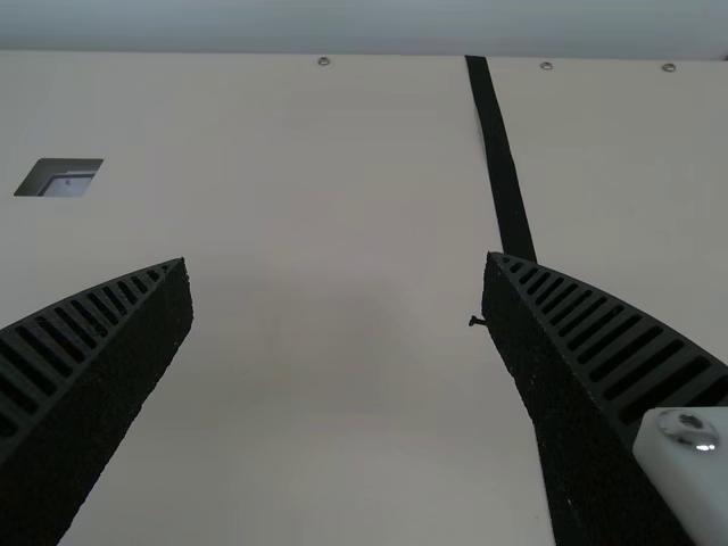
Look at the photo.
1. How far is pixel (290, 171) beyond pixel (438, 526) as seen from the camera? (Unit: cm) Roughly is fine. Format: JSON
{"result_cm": 17}
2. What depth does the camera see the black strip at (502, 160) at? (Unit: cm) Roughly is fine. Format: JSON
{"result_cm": 41}
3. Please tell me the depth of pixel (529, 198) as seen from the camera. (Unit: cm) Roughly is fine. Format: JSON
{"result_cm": 38}
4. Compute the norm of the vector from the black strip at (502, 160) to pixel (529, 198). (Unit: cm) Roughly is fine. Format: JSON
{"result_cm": 5}
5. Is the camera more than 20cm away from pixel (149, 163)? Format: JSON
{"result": true}
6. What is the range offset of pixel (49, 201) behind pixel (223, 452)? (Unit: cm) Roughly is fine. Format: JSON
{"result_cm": 13}
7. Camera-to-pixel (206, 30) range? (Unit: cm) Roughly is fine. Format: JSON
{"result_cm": 56}
